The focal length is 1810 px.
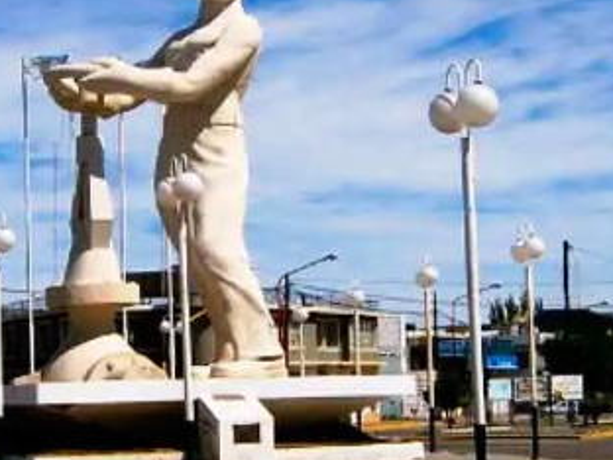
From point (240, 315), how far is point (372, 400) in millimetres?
3019

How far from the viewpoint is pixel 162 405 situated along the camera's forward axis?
103ft

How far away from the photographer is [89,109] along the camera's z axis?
32887mm

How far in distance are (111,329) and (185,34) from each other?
5544 mm

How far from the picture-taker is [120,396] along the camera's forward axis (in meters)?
30.7

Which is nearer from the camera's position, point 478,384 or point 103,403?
point 478,384

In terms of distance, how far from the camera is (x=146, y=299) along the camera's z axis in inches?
3127

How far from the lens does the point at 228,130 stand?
108 ft

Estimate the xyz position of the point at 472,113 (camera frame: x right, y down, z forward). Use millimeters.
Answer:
(1633, -1154, 17918)

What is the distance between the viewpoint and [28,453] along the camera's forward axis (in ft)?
101

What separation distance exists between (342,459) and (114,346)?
454 cm

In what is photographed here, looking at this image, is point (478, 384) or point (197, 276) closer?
point (478, 384)

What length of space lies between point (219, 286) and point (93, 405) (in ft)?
10.9

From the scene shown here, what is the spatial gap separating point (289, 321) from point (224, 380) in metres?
34.6

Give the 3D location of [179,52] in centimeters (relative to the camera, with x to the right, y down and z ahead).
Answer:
(-228, -321, 3246)

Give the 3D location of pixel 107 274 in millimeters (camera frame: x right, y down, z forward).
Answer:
(-3611, 804, 32637)

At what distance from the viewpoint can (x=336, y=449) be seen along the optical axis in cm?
3259

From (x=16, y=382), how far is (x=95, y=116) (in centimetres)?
531

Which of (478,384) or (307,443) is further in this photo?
(307,443)

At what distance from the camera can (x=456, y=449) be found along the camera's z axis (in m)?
44.5

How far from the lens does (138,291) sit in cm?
3318
